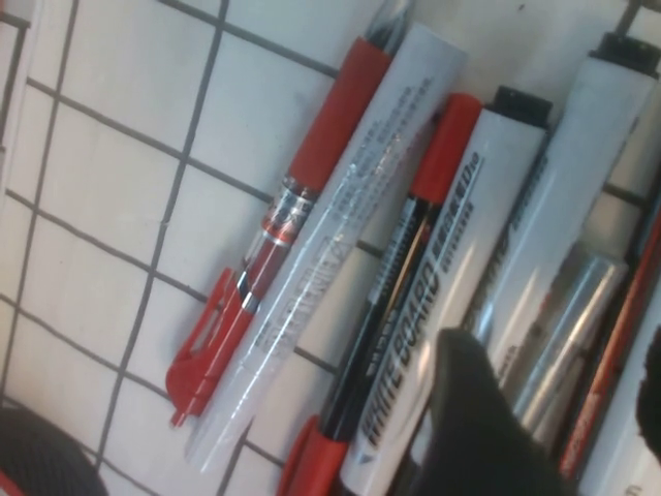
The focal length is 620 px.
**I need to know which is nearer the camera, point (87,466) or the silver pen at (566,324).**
Going with the silver pen at (566,324).

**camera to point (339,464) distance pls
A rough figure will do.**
Close to 18 cm.

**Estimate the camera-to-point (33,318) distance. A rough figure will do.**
I'd estimate 23 cm.

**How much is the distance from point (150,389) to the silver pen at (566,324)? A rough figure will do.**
Roughly 14 cm.

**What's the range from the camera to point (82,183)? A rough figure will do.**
21 cm from the camera.

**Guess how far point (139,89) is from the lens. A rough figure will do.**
19 cm.

